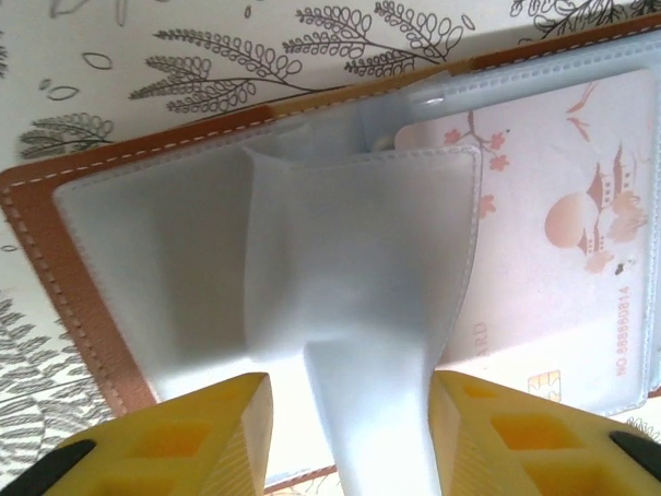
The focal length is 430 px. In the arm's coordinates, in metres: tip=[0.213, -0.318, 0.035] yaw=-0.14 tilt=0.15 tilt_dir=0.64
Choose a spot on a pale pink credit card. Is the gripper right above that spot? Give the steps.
Pale pink credit card: at (551, 326)
Spot straight below the gripper: (347, 373)
Offset right in the picture ≈ 0.051 m
Offset up in the picture ≈ 0.007 m
Picture right, in the arm's axes = (cos(yaw), sin(yaw)) = (cos(-0.14), sin(-0.14)) = (0.990, -0.140)
Picture up, in the arm's axes = (-sin(yaw), cos(yaw)) = (0.140, 0.990)
Move = offset right × picture right + offset up × picture up = 0.051 × (0.990, -0.140) + 0.007 × (0.140, 0.990) = (0.051, 0.000) m
Goal = tip + move = (0.213, -0.318) + (0.051, 0.000) = (0.264, -0.318) m
Distance to move = √(0.051² + 0.000²) = 0.051 m
Lined up (within 0.02 m)? 0.051 ≥ 0.02, so no
